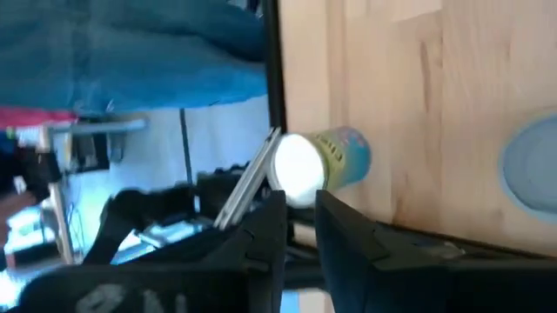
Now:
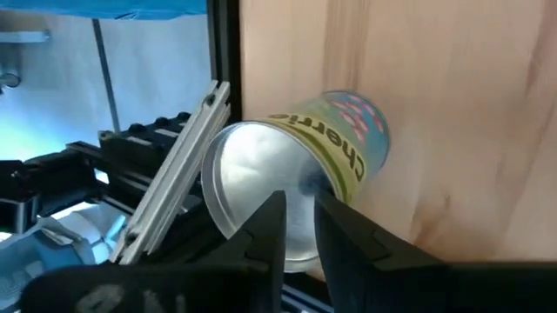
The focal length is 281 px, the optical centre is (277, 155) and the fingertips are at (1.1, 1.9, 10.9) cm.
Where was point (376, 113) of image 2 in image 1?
[359, 136]
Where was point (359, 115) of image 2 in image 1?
[346, 136]
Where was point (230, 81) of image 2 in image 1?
[281, 126]
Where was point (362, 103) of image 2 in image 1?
[350, 131]
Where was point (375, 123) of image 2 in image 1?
[354, 138]
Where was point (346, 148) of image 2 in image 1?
[334, 150]
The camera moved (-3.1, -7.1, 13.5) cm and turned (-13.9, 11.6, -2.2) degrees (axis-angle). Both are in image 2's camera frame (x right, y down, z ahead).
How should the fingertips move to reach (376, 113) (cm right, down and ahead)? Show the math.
Same point in image 1: (359, 136)
Lens distortion: small
Without the rotation = (359, 136) rotated by (13.9, -11.6, 2.2) degrees = (304, 69)
Shift in x = 304 − 376 = -72 px
Pixels from centre = 304 − 277 = 27 px
Depth = (focal length × move right − pixels from centre × move ahead) ÷ shift = (281 × (-3.1) − 27 × 13.5) ÷ (-72) = (-871.1 − 364.5) ÷ (-72) = -1235.6 ÷ (-72) = 17.2 cm
Right of the camera = (x − centre x) × depth ÷ focal length = (376 − 277) × 17.2 ÷ 281 = 6.1 cm
Down from the camera = (y − centre y) × depth ÷ focal length = (113 − 155) × 17.2 ÷ 281 = -2.6 cm
Offset = (right, down, depth) − fingertips = (6.1, -2.6, 17.2) − (1.1, 1.9, 10.9) = (5.0, -4.5, 6.3) cm
Between the fingers? no
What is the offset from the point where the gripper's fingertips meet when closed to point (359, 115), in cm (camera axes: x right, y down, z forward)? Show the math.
Same point in image 1: (346, 136)
Lens distortion: small
Without the rotation = (346, 136) rotated by (13.9, -11.6, 2.2) degrees = (291, 68)
Shift in x = 291 − 359 = -68 px
Pixels from centre = 291 − 277 = 14 px
Depth = (focal length × move right − pixels from centre × move ahead) ÷ shift = (281 × (-3.1) − 14 × 13.5) ÷ (-68) = (-871.1 − 189) ÷ (-68) = -1060.1 ÷ (-68) = 15.6 cm
Right of the camera = (x − centre x) × depth ÷ focal length = (359 − 277) × 15.6 ÷ 281 = 4.6 cm
Down from the camera = (y − centre y) × depth ÷ focal length = (115 − 155) × 15.6 ÷ 281 = -2.2 cm
Offset = (right, down, depth) − fingertips = (4.6, -2.2, 15.6) − (1.1, 1.9, 10.9) = (3.5, -4.1, 4.7) cm
Between the fingers? no
